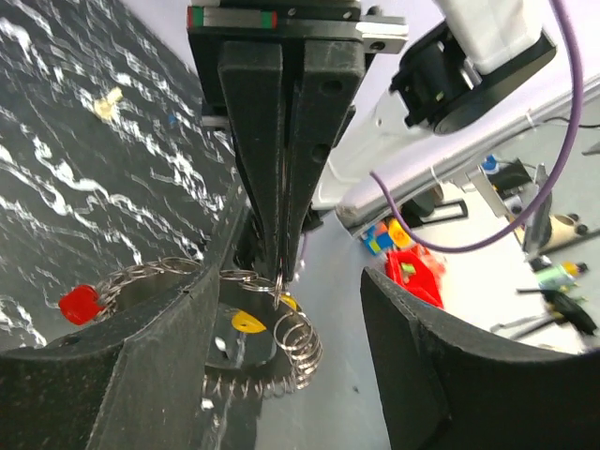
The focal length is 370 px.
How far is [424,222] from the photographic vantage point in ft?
6.593

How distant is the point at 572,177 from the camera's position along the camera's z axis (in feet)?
9.708

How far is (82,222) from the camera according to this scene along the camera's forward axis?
1.348 feet

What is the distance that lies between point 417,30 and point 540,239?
53.1cm

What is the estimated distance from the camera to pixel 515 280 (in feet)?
7.933

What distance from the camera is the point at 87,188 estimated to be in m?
0.434

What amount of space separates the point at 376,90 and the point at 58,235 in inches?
24.64

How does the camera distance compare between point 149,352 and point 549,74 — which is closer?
point 149,352

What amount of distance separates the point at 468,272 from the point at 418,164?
2.027 m

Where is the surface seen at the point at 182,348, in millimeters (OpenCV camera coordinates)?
(-31, 33, 101)

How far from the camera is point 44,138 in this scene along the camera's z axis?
421 millimetres

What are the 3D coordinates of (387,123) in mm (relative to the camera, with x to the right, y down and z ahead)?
(111, -123, 430)

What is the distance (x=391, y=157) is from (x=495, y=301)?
7.696ft

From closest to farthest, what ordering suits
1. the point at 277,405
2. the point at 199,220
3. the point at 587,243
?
1. the point at 277,405
2. the point at 199,220
3. the point at 587,243

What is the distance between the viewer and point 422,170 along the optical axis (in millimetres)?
848

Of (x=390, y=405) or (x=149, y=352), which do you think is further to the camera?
(x=390, y=405)

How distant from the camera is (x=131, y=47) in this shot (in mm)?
614

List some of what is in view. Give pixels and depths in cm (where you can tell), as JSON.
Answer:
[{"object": "yellow-headed key", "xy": [246, 322], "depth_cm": 22.6}, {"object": "red-headed key", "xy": [80, 303]}]
